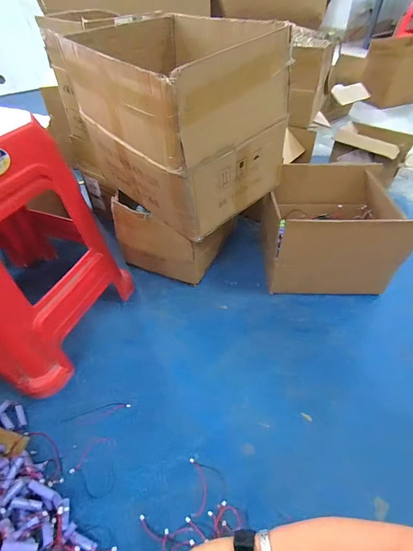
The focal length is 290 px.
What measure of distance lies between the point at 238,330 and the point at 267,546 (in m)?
0.522

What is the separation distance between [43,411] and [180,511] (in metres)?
0.365

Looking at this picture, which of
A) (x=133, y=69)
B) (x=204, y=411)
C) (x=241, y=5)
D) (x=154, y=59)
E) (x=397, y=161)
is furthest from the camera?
(x=241, y=5)

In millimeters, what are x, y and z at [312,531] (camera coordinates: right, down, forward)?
(105, 254, 289)

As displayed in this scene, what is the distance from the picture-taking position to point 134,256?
0.899 m

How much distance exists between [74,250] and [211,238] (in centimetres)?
49.9

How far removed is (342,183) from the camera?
2.973 ft

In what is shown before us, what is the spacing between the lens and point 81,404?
2.205 ft

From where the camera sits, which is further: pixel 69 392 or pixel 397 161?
pixel 397 161

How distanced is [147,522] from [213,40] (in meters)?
1.041

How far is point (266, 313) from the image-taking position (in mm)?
824

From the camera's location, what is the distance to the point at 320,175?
89.8 centimetres

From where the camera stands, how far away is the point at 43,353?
0.638m

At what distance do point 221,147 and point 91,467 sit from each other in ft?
2.223

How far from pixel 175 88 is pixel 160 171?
15.9 cm

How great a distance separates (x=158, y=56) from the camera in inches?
30.90

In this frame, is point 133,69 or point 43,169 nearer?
point 133,69

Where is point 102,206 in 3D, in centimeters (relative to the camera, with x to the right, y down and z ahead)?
(-39.0, -26.0, 109.6)

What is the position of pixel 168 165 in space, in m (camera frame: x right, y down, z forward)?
(-0.071, -0.201, 0.535)

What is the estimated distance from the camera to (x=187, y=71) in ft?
1.419

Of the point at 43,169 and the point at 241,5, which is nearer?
the point at 43,169

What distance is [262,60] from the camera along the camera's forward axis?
0.525 metres

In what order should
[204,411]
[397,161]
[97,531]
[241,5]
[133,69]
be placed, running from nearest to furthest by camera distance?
1. [133,69]
2. [97,531]
3. [204,411]
4. [397,161]
5. [241,5]
